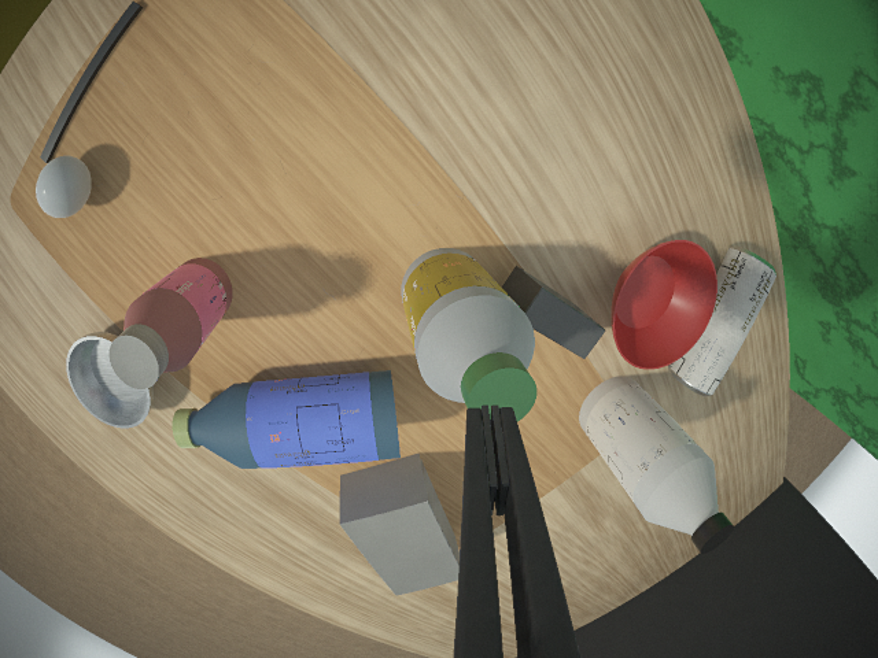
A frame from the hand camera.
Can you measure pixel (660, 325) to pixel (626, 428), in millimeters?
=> 99
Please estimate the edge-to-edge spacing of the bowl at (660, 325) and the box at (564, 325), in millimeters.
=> 14
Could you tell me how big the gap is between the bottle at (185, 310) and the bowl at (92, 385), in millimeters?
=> 44
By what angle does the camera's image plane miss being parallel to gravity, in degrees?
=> 63
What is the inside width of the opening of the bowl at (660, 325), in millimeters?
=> 106
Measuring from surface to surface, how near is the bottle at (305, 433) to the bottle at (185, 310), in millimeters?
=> 41
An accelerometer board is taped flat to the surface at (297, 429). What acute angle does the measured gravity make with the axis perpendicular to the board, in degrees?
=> 28
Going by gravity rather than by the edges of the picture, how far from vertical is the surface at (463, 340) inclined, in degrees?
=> 33
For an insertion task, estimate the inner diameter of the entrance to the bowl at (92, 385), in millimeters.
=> 77
